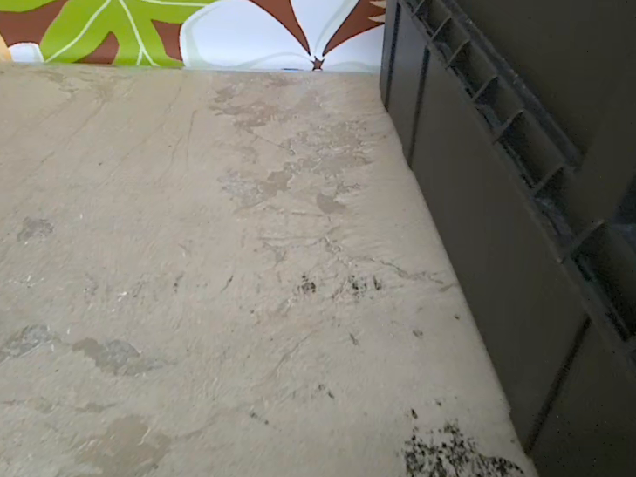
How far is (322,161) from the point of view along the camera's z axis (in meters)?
0.375

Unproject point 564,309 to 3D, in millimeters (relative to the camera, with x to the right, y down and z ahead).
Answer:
(80, 21, 190)

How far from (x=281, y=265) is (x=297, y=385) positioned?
0.068m

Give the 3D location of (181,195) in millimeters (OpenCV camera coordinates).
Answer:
(-76, -24, 337)

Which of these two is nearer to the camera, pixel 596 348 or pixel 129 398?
pixel 596 348

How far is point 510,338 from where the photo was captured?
238 mm

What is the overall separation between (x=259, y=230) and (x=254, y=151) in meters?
0.075

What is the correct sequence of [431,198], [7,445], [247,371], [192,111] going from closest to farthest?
[7,445], [247,371], [431,198], [192,111]

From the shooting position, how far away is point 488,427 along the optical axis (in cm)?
24.5

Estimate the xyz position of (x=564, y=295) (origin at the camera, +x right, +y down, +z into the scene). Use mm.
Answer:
(80, 16, 188)

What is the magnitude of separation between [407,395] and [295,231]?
0.354ft

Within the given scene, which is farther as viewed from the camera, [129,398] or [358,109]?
[358,109]

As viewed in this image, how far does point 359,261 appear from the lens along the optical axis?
0.311 meters

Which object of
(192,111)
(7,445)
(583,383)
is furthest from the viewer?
(192,111)

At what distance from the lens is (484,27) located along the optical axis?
0.250 metres

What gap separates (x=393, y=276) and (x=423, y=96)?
10.1 cm

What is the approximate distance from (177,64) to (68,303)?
27.8 centimetres

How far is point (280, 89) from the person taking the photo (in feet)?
1.452

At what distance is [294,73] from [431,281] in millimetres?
228

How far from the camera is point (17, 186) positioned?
1.089 feet

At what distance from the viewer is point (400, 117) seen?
39.5 cm

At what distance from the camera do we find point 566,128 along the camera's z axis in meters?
0.189

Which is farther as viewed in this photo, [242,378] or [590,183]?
[242,378]
